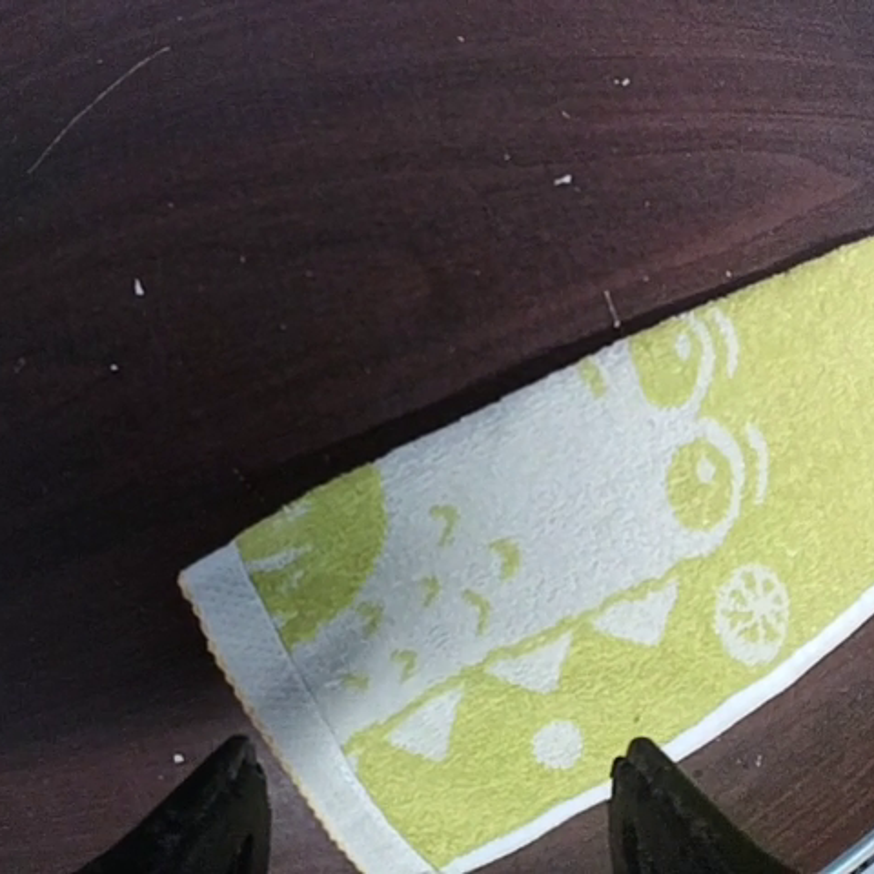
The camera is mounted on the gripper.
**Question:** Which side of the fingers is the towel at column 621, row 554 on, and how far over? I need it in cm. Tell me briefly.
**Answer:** Probably 4.9cm right.

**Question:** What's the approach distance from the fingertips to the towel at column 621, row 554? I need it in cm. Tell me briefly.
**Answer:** About 7.0cm along the axis.

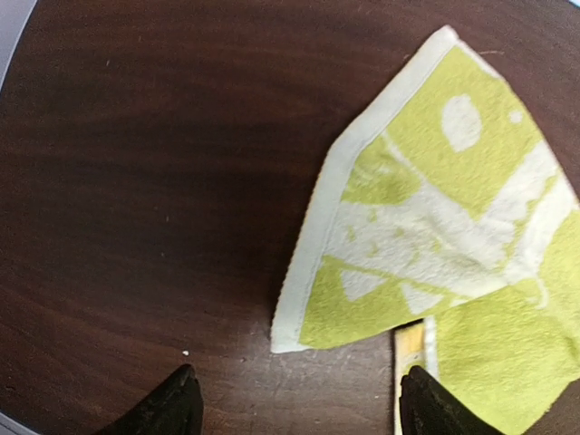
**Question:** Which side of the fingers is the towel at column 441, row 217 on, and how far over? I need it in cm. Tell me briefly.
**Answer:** Probably 8.0cm right.

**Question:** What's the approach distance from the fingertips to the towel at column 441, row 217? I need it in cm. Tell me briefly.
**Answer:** About 8.5cm along the axis.

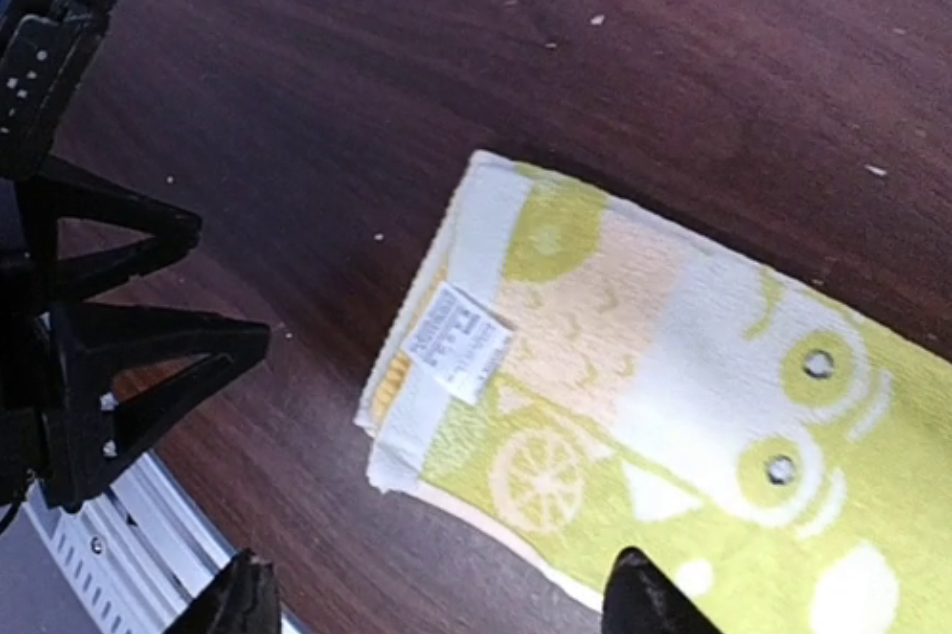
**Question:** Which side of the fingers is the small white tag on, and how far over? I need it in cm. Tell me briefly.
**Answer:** Probably 0.9cm right.

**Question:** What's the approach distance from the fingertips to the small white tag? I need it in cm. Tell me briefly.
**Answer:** About 13.0cm along the axis.

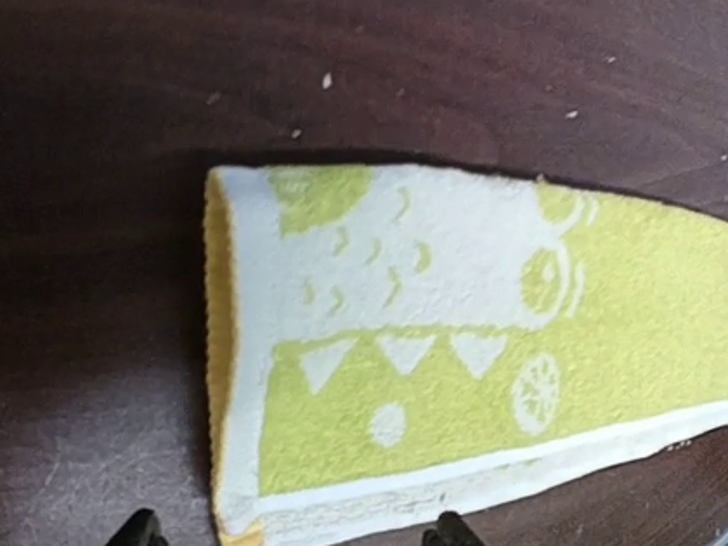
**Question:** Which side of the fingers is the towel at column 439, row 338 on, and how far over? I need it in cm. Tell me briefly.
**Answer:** Probably 4.9cm right.

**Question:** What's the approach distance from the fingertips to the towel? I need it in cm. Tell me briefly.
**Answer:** About 10.0cm along the axis.

